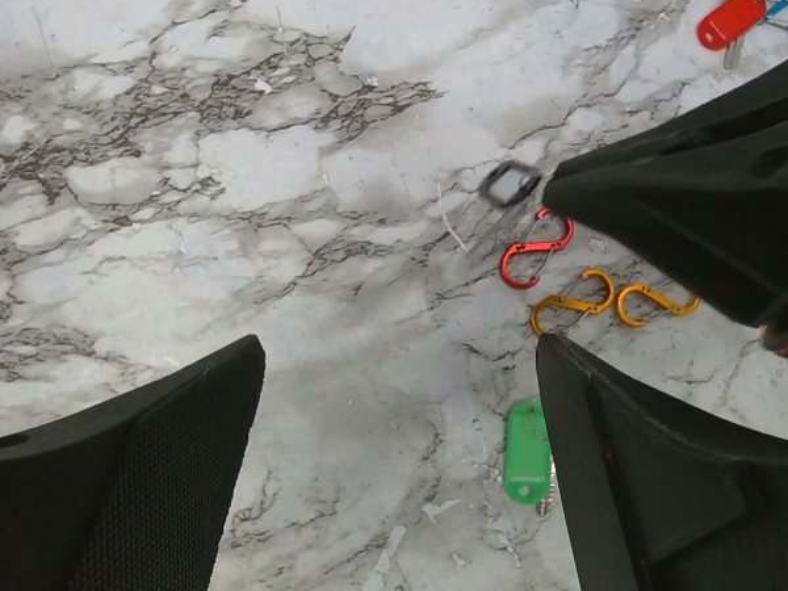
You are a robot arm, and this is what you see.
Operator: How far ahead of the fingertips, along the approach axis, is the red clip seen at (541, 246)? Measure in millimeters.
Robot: 103
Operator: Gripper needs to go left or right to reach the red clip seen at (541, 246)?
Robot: right
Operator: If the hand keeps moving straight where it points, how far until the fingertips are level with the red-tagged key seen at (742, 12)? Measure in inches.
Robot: 9.5
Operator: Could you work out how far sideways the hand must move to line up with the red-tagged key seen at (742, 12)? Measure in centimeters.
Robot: 20.2 right
